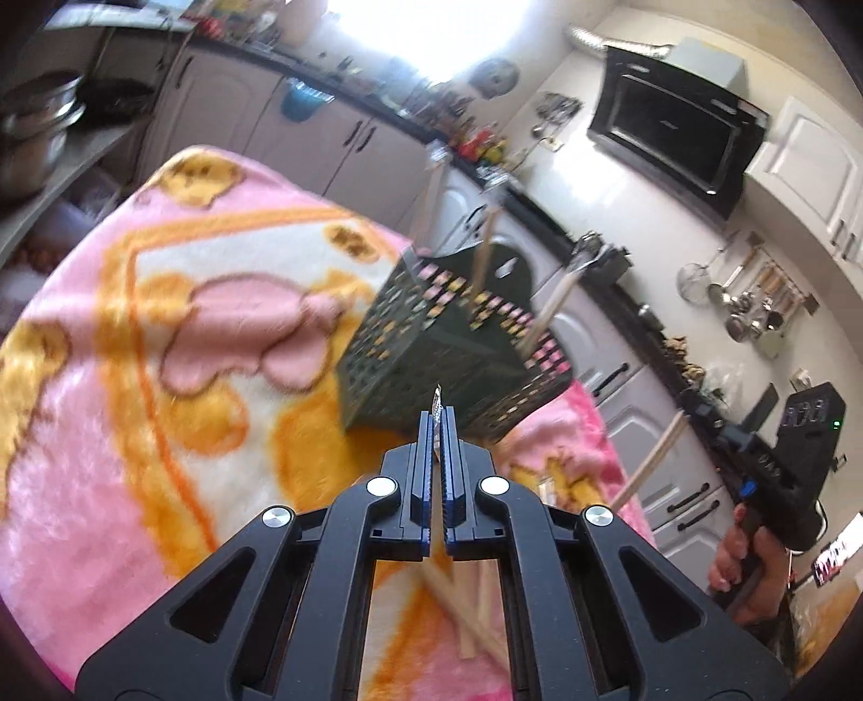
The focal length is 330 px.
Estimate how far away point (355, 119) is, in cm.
106.8
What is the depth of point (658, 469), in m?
0.65
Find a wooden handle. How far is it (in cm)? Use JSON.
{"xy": [678, 422], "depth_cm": 19.1}
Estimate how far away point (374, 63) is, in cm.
127.4
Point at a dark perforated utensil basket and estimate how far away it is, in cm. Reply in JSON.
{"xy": [418, 339], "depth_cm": 18.9}
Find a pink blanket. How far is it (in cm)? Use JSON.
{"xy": [169, 392], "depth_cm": 16.2}
